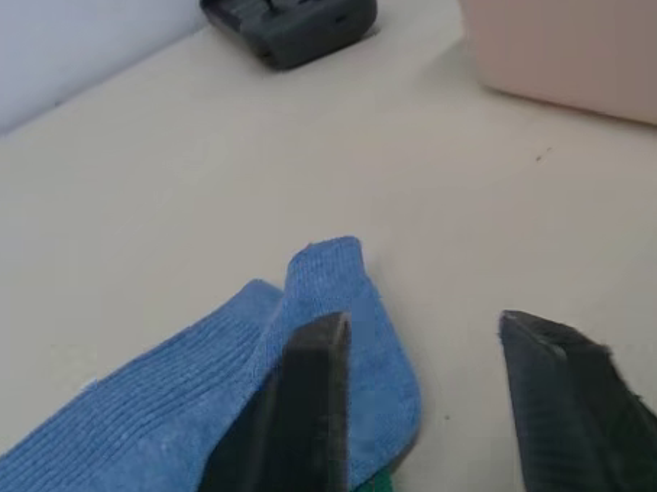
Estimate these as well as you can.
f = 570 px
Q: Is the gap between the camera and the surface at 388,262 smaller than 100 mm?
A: No
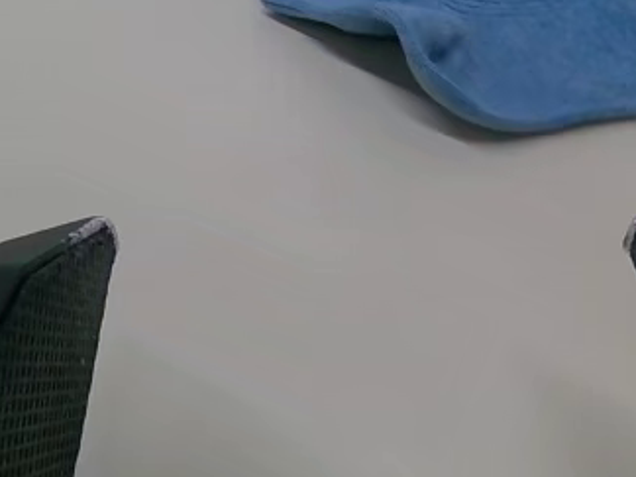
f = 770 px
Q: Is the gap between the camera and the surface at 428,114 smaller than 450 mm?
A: Yes
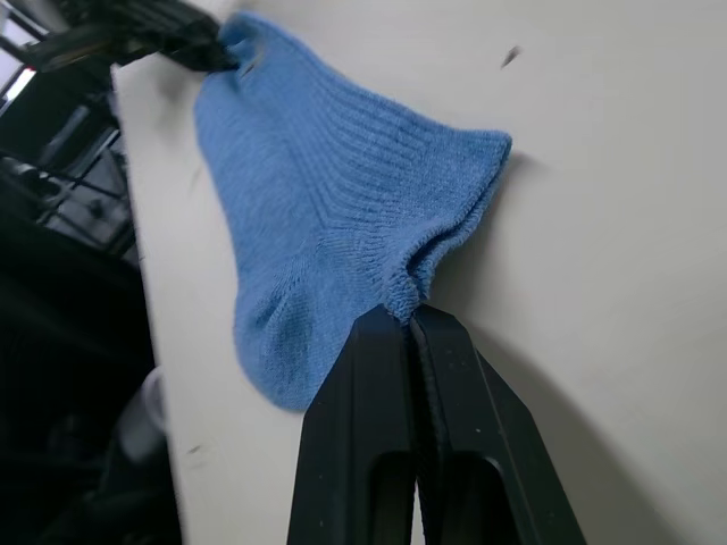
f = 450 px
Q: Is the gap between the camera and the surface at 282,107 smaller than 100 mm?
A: No
